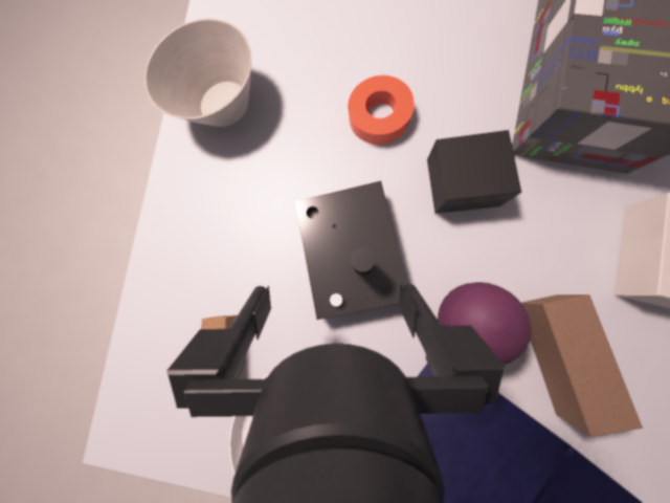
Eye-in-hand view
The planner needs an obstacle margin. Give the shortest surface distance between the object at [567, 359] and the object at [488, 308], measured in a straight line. ~1.6 cm
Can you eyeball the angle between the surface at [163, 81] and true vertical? ~28°
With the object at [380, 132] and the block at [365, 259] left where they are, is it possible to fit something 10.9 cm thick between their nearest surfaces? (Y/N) N
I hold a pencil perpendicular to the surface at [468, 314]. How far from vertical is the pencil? ~38°
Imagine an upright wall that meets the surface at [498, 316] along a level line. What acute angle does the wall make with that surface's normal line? ~12°
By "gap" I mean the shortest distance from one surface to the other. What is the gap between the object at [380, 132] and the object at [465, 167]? ~3.9 cm
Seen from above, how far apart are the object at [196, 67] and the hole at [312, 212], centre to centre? ~18.9 cm
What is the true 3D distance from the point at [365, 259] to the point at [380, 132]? ~14.9 cm
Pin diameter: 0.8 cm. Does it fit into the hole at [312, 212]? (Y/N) Y
